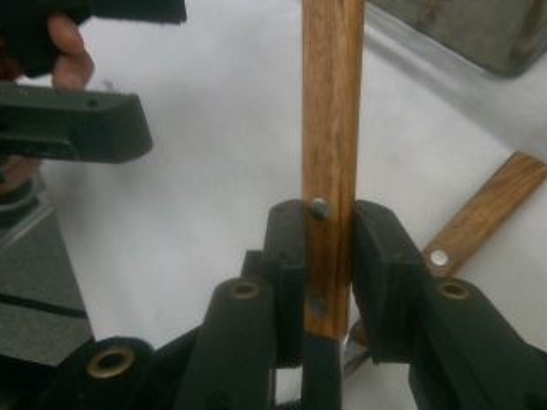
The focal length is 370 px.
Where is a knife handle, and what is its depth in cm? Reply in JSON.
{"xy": [523, 173], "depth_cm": 14.9}
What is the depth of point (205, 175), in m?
0.211
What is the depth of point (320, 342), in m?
0.090
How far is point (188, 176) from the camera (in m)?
0.214
